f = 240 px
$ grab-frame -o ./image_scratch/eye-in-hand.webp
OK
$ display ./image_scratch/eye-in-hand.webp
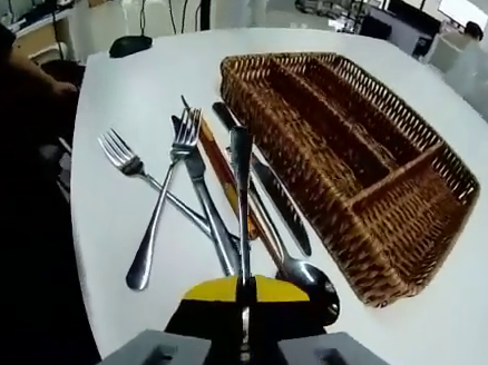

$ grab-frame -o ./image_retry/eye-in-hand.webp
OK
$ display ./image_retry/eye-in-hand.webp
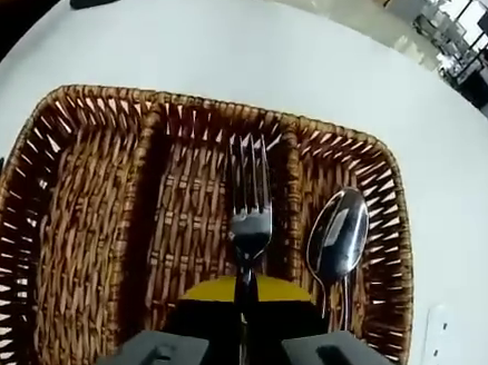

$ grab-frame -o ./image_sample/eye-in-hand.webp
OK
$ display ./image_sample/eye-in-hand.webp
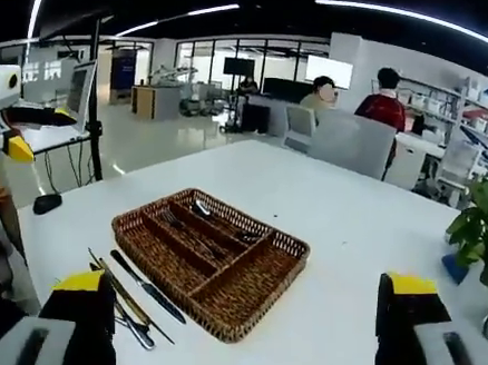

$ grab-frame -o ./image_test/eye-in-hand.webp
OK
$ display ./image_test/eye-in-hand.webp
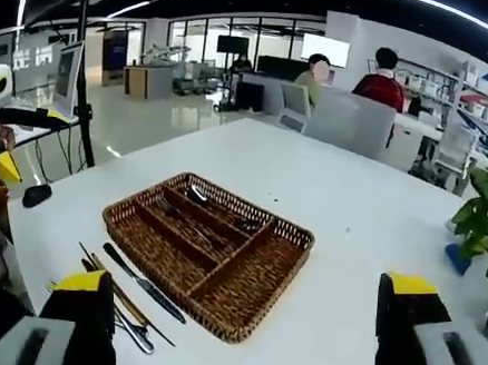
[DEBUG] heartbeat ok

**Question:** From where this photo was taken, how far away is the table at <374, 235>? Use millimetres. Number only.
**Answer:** 515

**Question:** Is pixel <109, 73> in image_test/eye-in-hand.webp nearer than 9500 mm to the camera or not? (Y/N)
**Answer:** Y

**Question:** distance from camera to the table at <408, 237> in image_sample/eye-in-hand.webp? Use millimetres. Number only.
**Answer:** 575

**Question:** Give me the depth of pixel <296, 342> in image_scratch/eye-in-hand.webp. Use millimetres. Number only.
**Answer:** 58

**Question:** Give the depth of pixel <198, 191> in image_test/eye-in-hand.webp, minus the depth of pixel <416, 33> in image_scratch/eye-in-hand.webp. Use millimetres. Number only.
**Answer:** -2078

